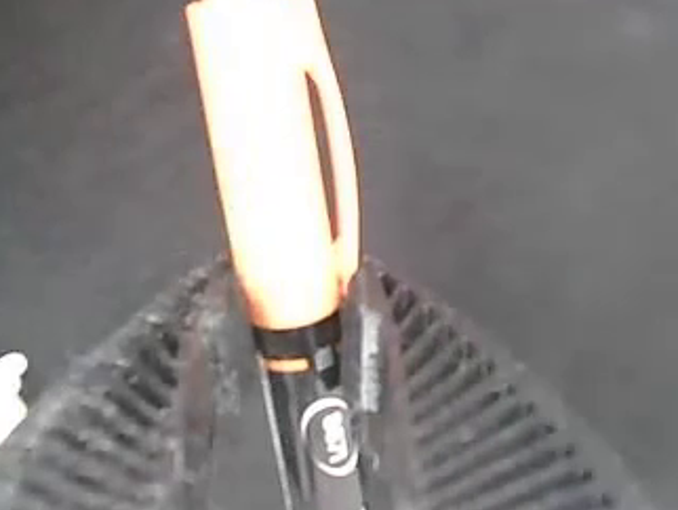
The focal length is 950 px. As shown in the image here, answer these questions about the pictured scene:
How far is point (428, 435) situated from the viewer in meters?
0.103

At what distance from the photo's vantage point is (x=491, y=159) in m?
0.223

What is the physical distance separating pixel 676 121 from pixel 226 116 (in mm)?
146

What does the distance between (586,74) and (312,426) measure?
131 mm

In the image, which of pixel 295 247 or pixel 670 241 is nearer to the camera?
pixel 295 247

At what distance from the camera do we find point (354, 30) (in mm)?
212

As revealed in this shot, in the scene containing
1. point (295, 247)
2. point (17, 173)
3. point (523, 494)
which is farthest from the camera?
point (17, 173)

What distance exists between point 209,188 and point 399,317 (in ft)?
0.308

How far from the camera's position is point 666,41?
230 mm

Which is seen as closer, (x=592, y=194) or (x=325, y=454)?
(x=325, y=454)

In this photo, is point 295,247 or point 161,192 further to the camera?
point 161,192

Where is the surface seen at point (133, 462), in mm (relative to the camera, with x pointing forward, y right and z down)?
(99, -20, 21)

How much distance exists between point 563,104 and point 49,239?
0.121 metres

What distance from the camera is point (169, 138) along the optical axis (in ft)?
0.674

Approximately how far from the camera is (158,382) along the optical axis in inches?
4.33

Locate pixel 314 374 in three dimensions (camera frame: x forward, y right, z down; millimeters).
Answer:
(133, -3, 16)

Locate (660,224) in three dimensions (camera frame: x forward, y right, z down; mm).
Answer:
(235, 80, -8)

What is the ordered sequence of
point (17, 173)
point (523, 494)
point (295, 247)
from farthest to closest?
point (17, 173) > point (295, 247) > point (523, 494)

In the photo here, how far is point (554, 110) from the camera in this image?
0.226 m

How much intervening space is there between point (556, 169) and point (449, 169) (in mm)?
27

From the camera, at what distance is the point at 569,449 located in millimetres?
98

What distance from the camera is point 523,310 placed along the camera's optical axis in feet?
0.753

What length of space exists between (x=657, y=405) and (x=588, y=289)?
0.115ft
